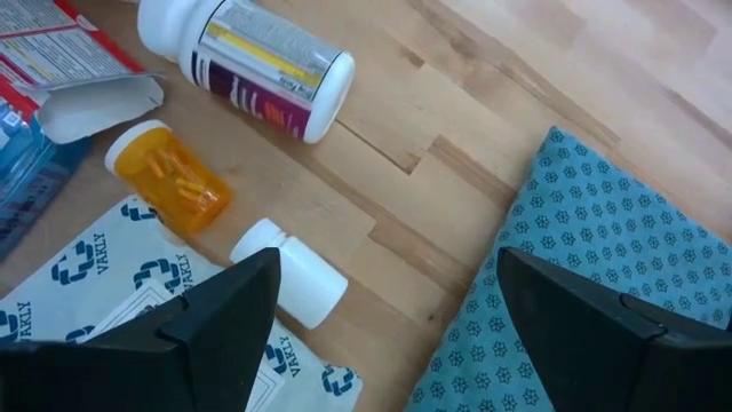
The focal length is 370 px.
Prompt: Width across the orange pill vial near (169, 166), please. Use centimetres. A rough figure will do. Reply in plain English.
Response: The orange pill vial near (169, 166) measures 4 centimetres across.

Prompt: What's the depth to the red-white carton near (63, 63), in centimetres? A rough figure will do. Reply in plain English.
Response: Seen from the camera, the red-white carton near (63, 63) lies at a depth of 22 centimetres.

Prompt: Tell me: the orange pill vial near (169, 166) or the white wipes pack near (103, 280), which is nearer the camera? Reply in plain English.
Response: Of the orange pill vial near (169, 166) and the white wipes pack near (103, 280), the one in front from the camera's view is the white wipes pack.

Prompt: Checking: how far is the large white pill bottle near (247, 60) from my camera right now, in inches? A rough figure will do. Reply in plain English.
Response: The large white pill bottle near (247, 60) sits 9 inches from the camera.

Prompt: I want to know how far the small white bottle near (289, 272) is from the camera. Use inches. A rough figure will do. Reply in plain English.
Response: Seen from the camera, the small white bottle near (289, 272) lies at a depth of 9 inches.

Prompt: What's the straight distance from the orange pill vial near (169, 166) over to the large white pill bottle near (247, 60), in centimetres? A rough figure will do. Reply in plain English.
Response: A straight line from the orange pill vial near (169, 166) to the large white pill bottle near (247, 60) would be 8 centimetres long.

